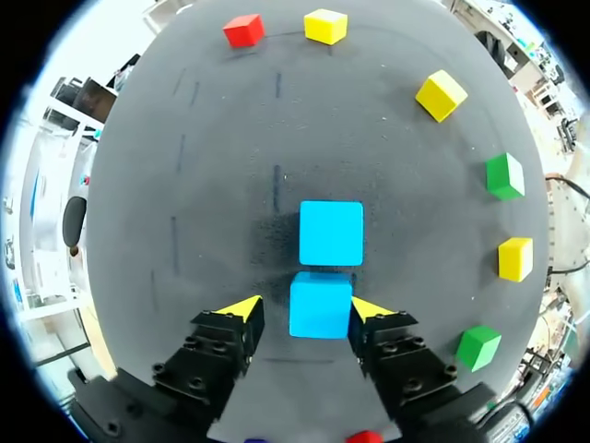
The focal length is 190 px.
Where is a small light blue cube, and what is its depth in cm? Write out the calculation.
Location: (330, 225)
Opposite edges: (331, 201), (331, 265)
Apparent size = 265 - 201 = 64 px
True size ≈ 3.0 cm
Distance from the camera = focal length * true size / apparent size = 190 * 3.0 / 64 = 8.9 cm
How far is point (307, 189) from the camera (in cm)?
12.0
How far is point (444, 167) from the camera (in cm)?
11.4
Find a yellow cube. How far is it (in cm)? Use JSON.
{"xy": [441, 94], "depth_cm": 9.1}
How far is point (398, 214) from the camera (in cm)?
11.6
